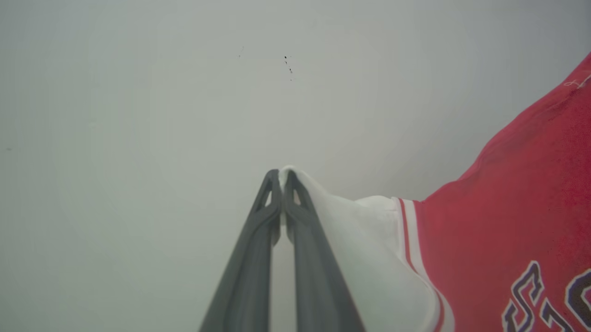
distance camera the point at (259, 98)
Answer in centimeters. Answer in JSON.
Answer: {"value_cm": 40.2}
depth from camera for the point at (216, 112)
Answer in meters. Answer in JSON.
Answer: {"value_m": 0.389}
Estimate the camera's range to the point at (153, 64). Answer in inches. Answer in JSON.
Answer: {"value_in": 14.6}
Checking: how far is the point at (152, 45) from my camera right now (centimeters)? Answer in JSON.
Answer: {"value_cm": 37.0}
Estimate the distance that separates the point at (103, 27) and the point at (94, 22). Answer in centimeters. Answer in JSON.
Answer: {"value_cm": 1.8}
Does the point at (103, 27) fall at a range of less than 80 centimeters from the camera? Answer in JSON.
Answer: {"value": true}
